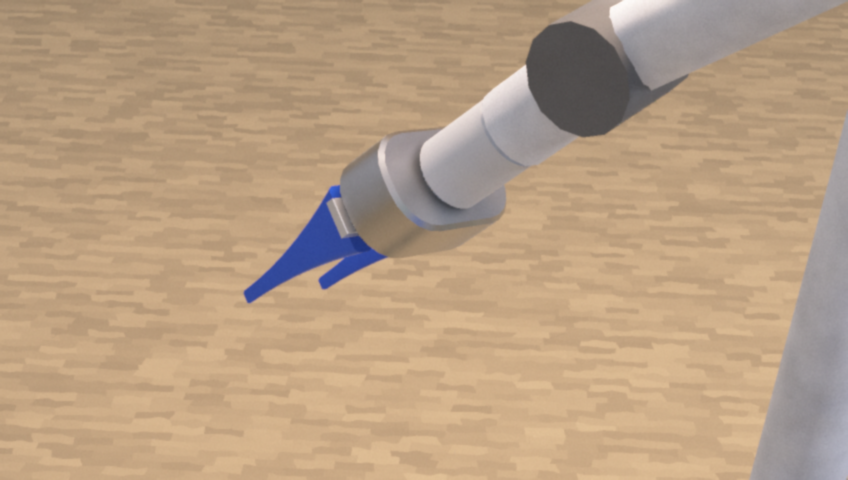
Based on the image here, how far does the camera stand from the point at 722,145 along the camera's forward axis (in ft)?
5.608

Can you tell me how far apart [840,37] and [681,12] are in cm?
113.1

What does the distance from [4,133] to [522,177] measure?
1.511ft

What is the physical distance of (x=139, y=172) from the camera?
1.619m

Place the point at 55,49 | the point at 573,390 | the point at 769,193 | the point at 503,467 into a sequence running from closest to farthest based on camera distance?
the point at 503,467 < the point at 573,390 < the point at 769,193 < the point at 55,49

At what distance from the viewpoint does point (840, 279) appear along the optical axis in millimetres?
828

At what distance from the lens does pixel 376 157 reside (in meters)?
0.970

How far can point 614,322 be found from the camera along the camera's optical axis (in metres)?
1.446

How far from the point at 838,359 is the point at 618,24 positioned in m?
0.185

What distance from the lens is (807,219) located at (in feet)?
5.243

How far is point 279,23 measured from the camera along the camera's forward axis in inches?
74.75

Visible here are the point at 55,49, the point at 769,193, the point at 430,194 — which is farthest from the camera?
the point at 55,49

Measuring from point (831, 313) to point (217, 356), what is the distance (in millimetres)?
641

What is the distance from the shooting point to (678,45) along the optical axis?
855mm

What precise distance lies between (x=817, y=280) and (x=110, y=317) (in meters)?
0.715

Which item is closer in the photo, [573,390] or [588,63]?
[588,63]

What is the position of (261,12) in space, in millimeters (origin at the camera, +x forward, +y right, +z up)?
(1920, -166, 232)

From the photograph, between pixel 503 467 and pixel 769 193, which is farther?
pixel 769 193

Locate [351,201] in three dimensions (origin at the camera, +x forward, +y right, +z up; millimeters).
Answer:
(981, -38, 20)

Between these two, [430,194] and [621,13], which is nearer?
[621,13]

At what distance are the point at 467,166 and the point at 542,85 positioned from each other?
7.3 centimetres

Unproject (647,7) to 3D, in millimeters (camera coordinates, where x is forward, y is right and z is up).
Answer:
(865, 103, 107)

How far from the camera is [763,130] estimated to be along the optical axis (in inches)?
68.46
